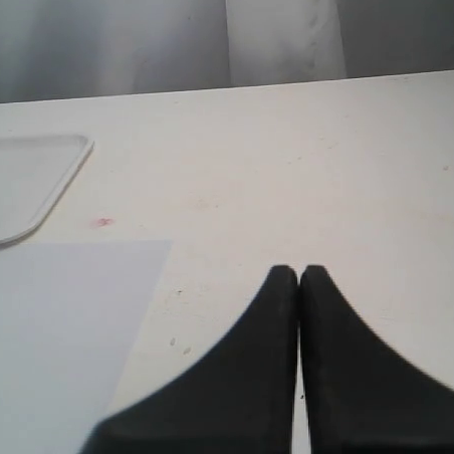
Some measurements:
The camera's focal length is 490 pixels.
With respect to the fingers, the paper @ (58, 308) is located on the left.
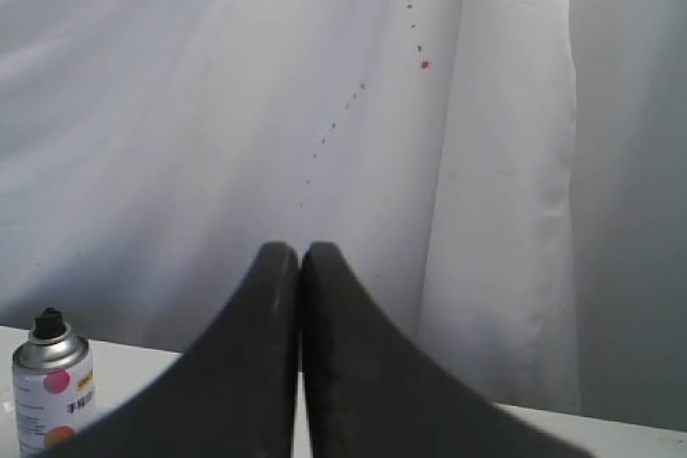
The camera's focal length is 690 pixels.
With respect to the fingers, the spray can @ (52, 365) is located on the left.
